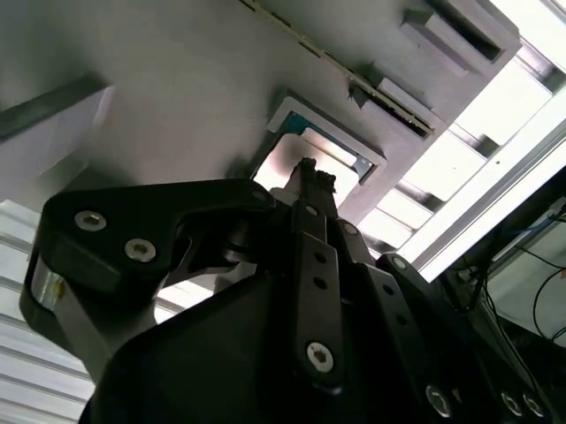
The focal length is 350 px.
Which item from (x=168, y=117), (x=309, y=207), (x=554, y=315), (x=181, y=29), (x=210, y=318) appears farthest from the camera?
(x=554, y=315)

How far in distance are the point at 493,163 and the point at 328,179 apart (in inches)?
3.81

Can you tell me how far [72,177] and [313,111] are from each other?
13.3cm

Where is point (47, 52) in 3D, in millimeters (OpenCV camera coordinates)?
(-103, -70, 153)

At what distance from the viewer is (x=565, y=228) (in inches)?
40.89

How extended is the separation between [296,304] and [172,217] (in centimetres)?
3.8

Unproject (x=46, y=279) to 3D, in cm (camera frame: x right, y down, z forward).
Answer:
(-5.1, 1.5, 7.5)

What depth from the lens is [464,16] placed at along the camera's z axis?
0.12 metres

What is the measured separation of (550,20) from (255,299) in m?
0.17

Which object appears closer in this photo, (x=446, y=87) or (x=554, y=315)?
(x=446, y=87)

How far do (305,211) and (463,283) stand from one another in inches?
50.36

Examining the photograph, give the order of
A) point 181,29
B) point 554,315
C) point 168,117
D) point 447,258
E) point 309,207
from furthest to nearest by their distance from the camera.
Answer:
point 554,315 > point 447,258 > point 168,117 > point 181,29 > point 309,207

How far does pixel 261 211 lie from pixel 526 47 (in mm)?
144

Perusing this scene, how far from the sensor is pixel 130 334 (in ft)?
0.22

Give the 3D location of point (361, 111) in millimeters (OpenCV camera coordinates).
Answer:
(37, -46, 164)

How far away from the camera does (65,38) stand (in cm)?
15.0

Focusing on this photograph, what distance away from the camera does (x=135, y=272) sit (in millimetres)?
69

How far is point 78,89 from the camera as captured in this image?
0.480ft

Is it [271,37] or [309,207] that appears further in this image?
[271,37]

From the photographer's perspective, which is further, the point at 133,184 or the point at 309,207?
the point at 133,184

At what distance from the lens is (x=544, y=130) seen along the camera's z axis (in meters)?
0.17

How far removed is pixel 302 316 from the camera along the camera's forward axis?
7.1 centimetres

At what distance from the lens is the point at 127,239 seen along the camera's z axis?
0.07 meters
